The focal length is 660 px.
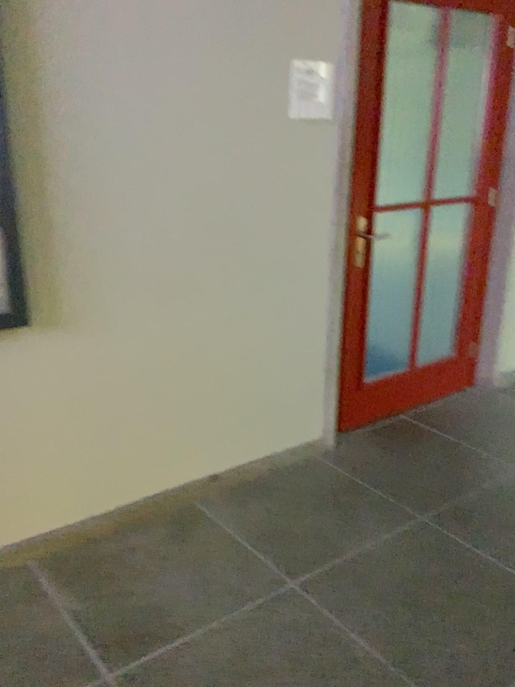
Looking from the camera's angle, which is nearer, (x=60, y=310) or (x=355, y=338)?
(x=60, y=310)

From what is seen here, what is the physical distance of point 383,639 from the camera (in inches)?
79.4

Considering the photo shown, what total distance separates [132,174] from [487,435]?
7.12 feet

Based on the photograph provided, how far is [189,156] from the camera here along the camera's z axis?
2.37 metres

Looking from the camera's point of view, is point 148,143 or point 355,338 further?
point 355,338

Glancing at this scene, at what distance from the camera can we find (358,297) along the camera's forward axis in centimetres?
321

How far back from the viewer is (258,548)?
2434 mm

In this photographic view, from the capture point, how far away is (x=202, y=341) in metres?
2.64

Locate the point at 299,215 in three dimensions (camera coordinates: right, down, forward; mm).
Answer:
(175, -534, 2785)

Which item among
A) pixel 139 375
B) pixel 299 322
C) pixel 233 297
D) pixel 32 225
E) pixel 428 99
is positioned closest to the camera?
pixel 32 225

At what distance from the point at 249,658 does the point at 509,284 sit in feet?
8.43

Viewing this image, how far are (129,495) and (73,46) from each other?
161cm

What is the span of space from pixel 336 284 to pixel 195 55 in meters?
1.24

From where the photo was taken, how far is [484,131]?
351cm

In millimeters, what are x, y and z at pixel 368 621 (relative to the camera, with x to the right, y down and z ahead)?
(348, 871, 2091)

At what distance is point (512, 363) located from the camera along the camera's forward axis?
3860 mm

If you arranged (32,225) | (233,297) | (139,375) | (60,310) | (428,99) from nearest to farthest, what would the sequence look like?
(32,225), (60,310), (139,375), (233,297), (428,99)

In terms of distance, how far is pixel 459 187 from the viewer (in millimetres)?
3819

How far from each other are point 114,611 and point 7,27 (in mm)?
1783

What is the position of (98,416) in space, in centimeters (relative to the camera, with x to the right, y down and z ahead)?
(-58, 27, 243)

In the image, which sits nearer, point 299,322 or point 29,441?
point 29,441

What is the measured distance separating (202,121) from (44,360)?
100 cm

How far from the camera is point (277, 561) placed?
236 cm
